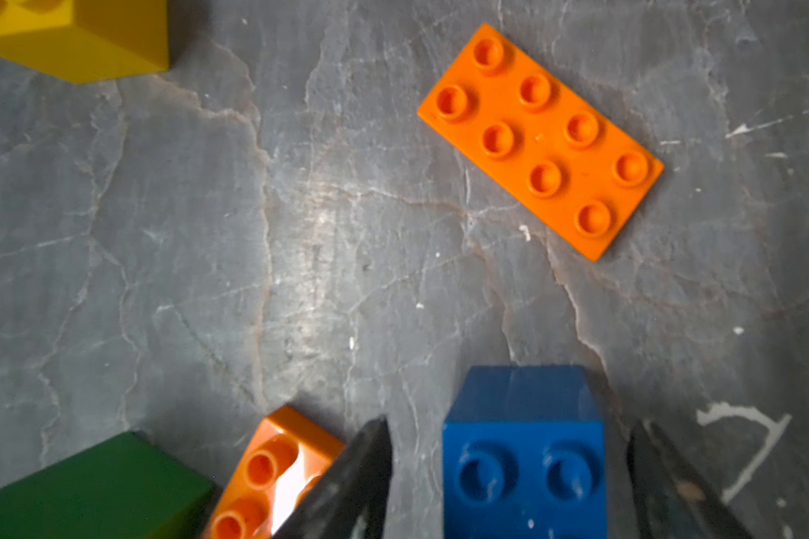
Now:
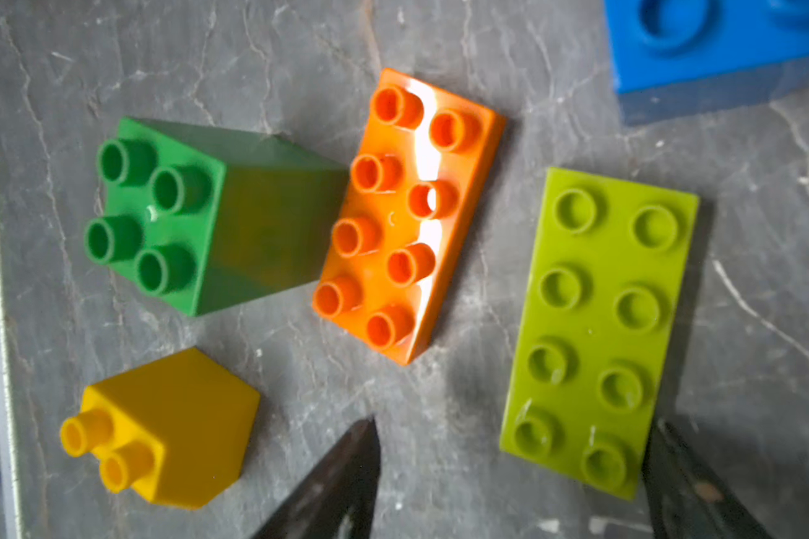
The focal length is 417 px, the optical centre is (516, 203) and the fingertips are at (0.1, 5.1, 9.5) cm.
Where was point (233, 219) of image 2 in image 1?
out of view
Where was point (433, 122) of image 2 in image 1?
[301, 491]
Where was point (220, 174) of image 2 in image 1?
out of view
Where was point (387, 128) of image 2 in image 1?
[255, 491]
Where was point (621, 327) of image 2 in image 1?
out of view
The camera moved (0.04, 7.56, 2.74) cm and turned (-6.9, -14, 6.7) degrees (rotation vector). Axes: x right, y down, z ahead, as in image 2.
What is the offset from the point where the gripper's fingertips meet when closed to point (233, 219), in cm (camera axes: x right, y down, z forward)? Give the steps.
In image 1: out of view, so can't triangulate
Depth ≈ 8.9 cm
Right of the camera = (x - centre x) * depth / focal length = (233 - 516) * 8.9 / 417 = -6.0 cm
Down from the camera = (y - centre y) * depth / focal length = (219 - 203) * 8.9 / 417 = 0.3 cm
Offset = (right, down, depth) - fingertips = (-6.0, 0.3, 8.9) - (0.1, 5.1, 9.5) = (-6.1, -4.8, -0.6) cm
Between the fingers? no
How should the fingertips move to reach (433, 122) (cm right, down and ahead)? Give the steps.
In image 1: (301, 491)
Lens distortion: small, but non-square pixels can throw off triangulation
Depth ≈ 9.5 cm
Right of the camera = (x - centre x) * depth / focal length = (433 - 516) * 9.5 / 417 = -1.9 cm
Down from the camera = (y - centre y) * depth / focal length = (122 - 203) * 9.5 / 417 = -1.8 cm
Offset = (right, down, depth) - fingertips = (-1.9, -1.8, 9.5) - (0.1, 5.1, 9.5) = (-2.0, -6.9, 0.0) cm
Between the fingers? no
